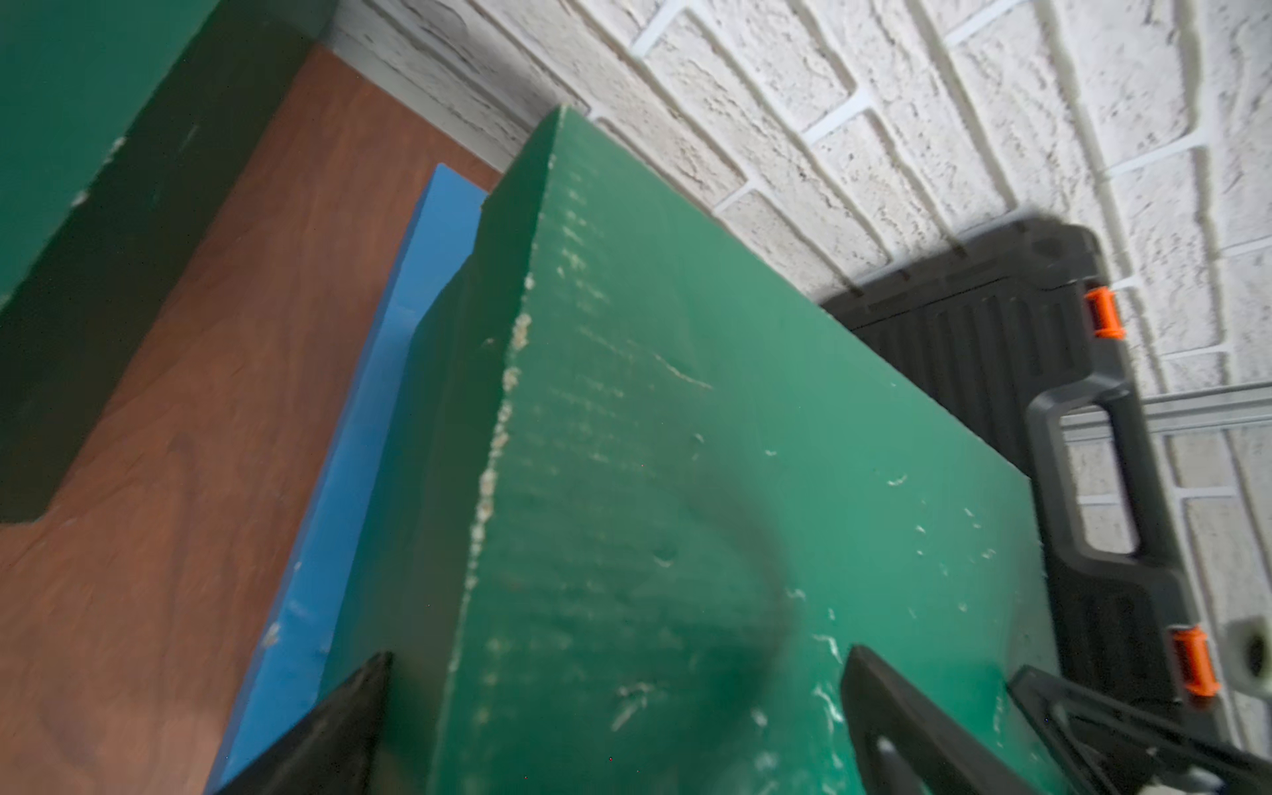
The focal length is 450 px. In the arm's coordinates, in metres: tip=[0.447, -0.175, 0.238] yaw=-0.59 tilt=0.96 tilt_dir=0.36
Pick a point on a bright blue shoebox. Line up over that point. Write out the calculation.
Bright blue shoebox: pixel (385, 385)
Going straight down, the gripper lands at: (628, 658)
Gap right in the picture ≈ -0.035 m
Gap up in the picture ≈ 0.075 m
Picture right, in the arm's axes = (cos(yaw), sin(yaw)) = (cos(-0.59), sin(-0.59)) = (0.831, -0.556)
Picture up, in the arm's axes = (-sin(yaw), cos(yaw)) = (0.556, 0.831)
Move = gap right * picture right + gap up * picture up = -0.035 * (0.831, -0.556) + 0.075 * (0.556, 0.831) = (0.013, 0.082) m
Goal = tip + move = (0.447, -0.175) + (0.013, 0.082) = (0.460, -0.093) m
Length of the move = sqrt(0.013^2 + 0.082^2) = 0.083 m
Already lined up (within 0.02 m)? 0.083 >= 0.02, so no
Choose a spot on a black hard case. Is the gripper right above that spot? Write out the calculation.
Black hard case: pixel (964, 345)
Going straight down, the gripper lands at: (628, 658)
Gap right in the picture ≈ 0.379 m
Gap up in the picture ≈ 0.167 m
Picture right, in the arm's axes = (cos(yaw), sin(yaw)) = (cos(-0.59), sin(-0.59)) = (0.831, -0.556)
Picture up, in the arm's axes = (-sin(yaw), cos(yaw)) = (0.556, 0.831)
Move = gap right * picture right + gap up * picture up = 0.379 * (0.831, -0.556) + 0.167 * (0.556, 0.831) = (0.408, -0.072) m
Goal = tip + move = (0.447, -0.175) + (0.408, -0.072) = (0.855, -0.247) m
Length of the move = sqrt(0.408^2 + (-0.072)^2) = 0.414 m
Lined up (within 0.02 m)? 0.414 >= 0.02, so no
